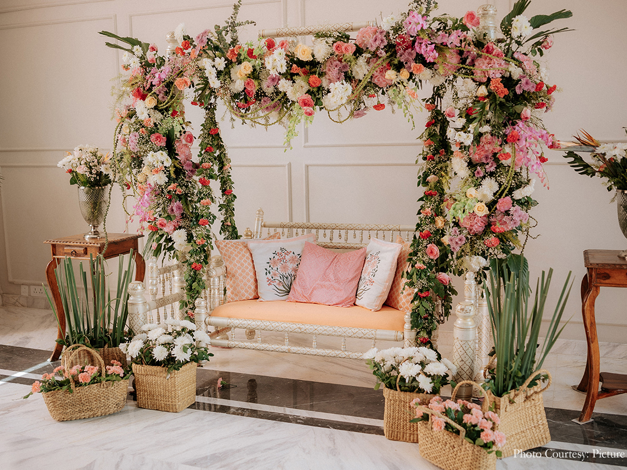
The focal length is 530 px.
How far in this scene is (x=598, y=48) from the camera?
3868 millimetres

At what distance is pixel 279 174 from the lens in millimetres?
4722

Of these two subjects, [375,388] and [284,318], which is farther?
[284,318]

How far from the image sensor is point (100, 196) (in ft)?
14.2

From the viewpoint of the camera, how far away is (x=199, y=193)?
374 cm

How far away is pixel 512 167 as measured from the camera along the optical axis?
9.21ft

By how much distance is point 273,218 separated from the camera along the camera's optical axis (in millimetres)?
4797

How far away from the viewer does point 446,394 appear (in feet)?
11.3

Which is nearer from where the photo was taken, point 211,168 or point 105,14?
point 211,168

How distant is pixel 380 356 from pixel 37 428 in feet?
6.68

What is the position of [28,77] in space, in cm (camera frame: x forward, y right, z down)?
(541, -290, -160)

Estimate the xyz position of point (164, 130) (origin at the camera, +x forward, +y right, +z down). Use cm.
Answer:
(357, -100, -70)

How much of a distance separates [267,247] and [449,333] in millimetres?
1702

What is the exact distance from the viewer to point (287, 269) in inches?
154

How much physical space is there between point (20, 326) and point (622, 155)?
5175 mm

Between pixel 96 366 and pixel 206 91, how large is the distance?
1.87m

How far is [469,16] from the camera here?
2.71 m

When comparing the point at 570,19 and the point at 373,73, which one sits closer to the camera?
the point at 373,73

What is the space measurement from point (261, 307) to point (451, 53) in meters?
2.02

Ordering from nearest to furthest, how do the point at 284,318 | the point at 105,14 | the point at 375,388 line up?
1. the point at 375,388
2. the point at 284,318
3. the point at 105,14

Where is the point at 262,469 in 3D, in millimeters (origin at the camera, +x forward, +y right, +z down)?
(2628, -254, 1166)

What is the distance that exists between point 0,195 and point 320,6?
3.92m

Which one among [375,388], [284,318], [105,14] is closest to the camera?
[375,388]
